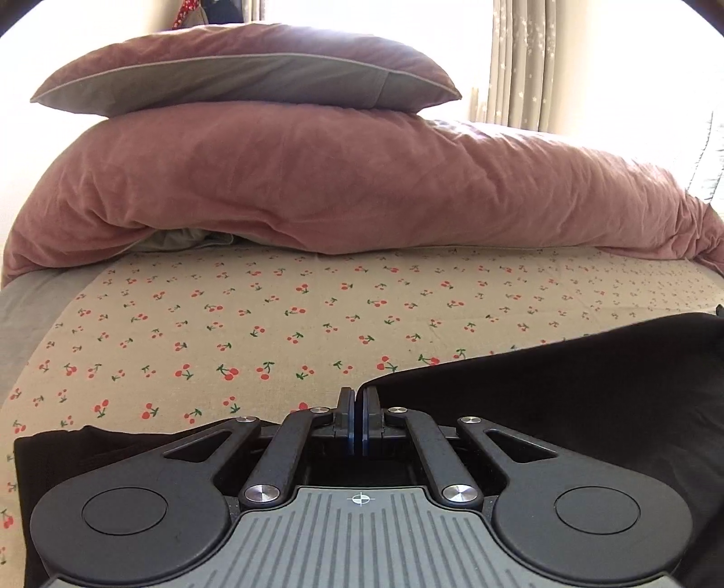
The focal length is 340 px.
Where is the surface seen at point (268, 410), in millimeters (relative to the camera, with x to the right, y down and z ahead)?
(-64, 66, 214)

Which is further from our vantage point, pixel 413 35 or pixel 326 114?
pixel 413 35

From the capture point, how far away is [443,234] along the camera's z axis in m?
0.40

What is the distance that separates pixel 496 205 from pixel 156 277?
420 mm

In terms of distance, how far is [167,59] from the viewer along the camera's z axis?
304 millimetres

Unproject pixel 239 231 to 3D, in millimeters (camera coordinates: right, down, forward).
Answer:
(-147, -95, 374)

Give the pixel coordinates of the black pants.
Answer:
(543, 407)

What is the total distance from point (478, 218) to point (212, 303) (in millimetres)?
316

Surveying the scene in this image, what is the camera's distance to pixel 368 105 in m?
0.42

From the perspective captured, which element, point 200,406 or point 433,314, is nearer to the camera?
point 200,406

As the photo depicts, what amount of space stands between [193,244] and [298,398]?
0.29 metres

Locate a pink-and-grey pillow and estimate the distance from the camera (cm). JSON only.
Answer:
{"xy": [244, 72], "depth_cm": 35.4}

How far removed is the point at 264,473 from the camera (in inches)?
2.60

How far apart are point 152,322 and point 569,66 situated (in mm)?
2733

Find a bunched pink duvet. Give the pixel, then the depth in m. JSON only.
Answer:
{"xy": [339, 181], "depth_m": 0.346}

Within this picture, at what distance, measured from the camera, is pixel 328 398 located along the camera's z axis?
8.94 inches

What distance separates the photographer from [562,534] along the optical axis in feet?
0.14

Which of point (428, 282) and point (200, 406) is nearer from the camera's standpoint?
point (200, 406)

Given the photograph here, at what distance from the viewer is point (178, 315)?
11.19 inches

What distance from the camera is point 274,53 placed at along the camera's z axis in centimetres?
33.6
